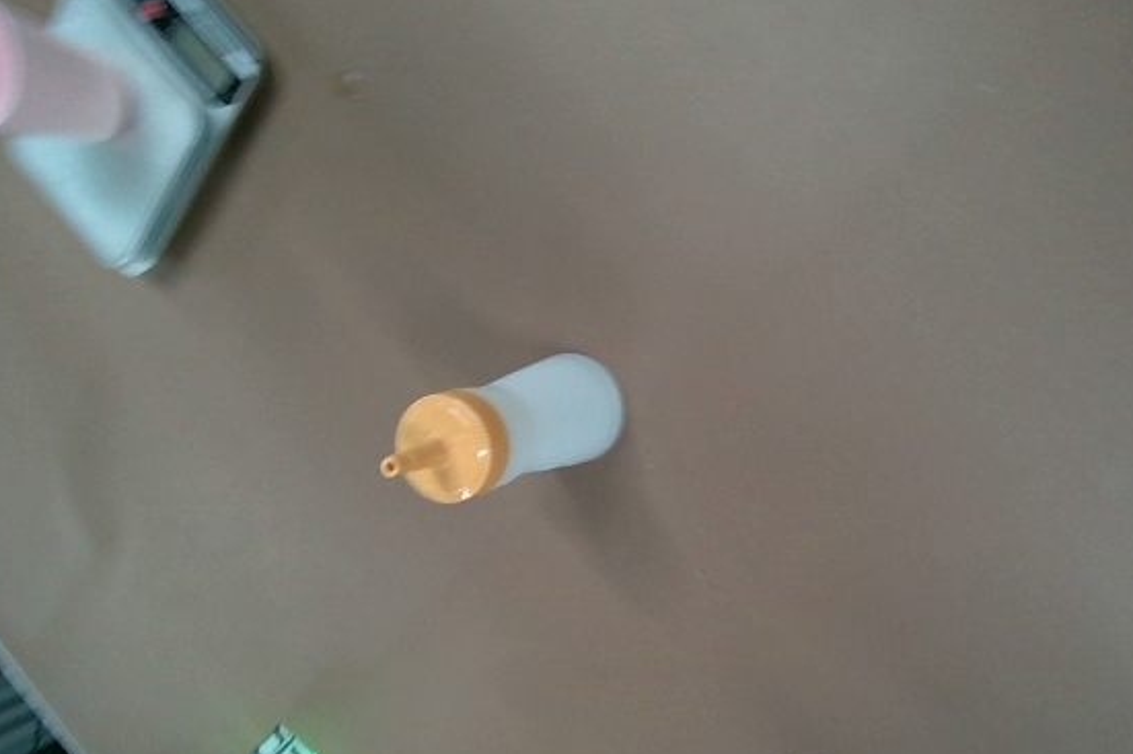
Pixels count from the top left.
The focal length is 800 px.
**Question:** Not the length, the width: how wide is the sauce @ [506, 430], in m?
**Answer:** 0.05 meters

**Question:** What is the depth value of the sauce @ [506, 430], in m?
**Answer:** 0.39 meters

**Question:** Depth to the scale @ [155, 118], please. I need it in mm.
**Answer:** 548 millimeters

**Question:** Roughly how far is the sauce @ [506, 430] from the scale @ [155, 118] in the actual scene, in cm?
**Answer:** 38 centimeters

